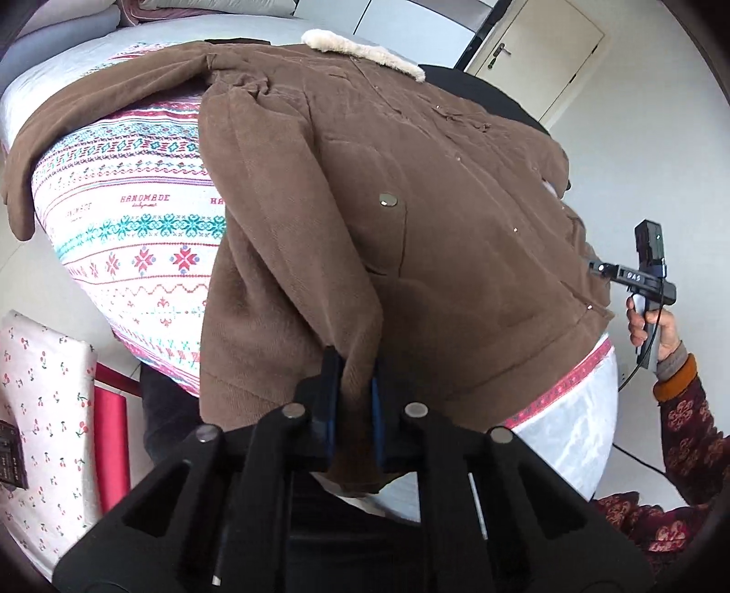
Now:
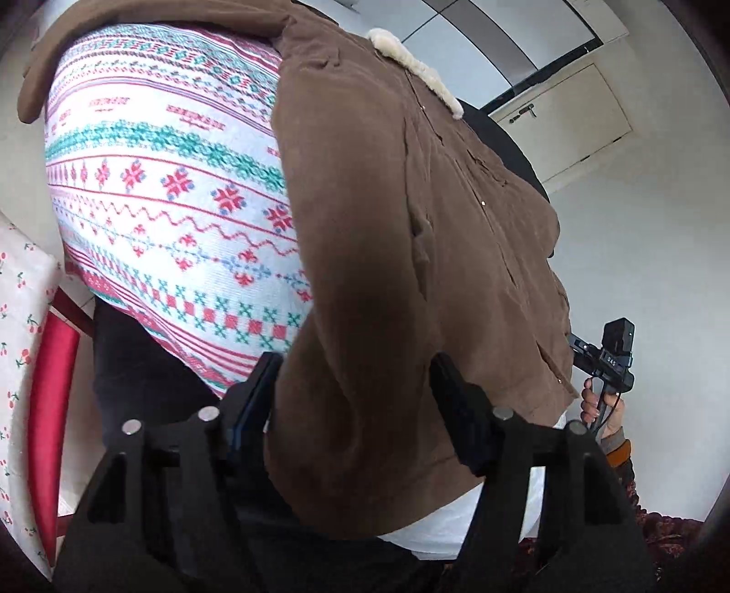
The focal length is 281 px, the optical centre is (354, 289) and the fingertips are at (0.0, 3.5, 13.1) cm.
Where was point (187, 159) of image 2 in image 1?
[145, 238]
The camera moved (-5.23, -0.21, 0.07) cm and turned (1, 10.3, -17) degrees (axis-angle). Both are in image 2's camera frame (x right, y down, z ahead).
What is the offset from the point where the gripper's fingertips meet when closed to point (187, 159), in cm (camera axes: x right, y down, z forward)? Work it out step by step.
Same point in image 1: (145, 238)
Lens distortion: too large to triangulate
Depth: about 11.1 cm
Right of the camera: about -8.3 cm
Down from the camera: about -6.5 cm
From the fingertips = (right, down, depth) - fingertips = (-8.3, -6.5, 11.1) - (0.0, 3.5, 13.1) = (-8.3, -10.0, -2.0) cm
Between the fingers? no
